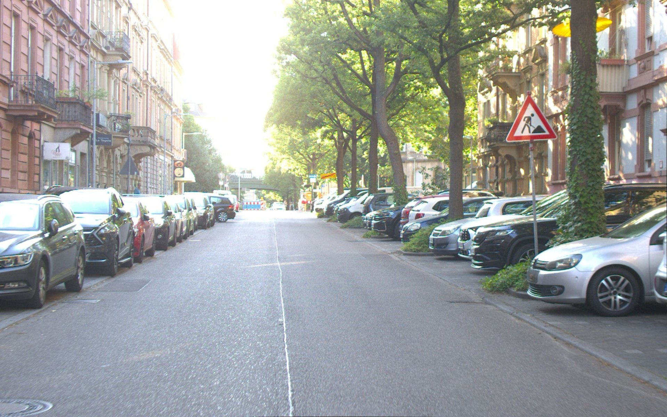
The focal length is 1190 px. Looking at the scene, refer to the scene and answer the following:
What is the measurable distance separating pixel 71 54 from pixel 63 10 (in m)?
3.43

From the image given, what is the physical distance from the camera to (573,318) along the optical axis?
47.8 feet

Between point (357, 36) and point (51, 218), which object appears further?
point (357, 36)

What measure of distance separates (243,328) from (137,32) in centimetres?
5632

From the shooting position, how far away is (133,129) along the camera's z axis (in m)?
59.8

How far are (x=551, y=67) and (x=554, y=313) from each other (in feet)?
124

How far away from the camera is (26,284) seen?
49.1ft

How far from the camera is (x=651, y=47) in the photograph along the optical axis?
37.7 metres

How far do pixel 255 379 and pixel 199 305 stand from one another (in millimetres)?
6519

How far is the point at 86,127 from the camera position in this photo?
4541cm

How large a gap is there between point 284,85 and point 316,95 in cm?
603

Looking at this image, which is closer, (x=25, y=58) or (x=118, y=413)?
(x=118, y=413)

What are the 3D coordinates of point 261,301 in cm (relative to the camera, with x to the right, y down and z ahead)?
(-95, 132, 1619)

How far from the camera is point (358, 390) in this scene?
891 cm

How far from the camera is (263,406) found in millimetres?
8218

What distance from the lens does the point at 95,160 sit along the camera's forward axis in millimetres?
53360

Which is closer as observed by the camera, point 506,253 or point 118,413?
point 118,413

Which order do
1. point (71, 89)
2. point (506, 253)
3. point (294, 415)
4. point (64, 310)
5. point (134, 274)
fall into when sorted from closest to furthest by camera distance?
point (294, 415), point (64, 310), point (506, 253), point (134, 274), point (71, 89)

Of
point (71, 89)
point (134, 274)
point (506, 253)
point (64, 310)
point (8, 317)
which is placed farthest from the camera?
point (71, 89)

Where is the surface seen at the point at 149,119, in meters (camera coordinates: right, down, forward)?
(-10.99, -5.11, 71.82)

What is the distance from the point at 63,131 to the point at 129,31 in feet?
66.7

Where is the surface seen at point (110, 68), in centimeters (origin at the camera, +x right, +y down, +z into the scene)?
(-1072, -655, 5788)

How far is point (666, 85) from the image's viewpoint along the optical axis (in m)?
36.1
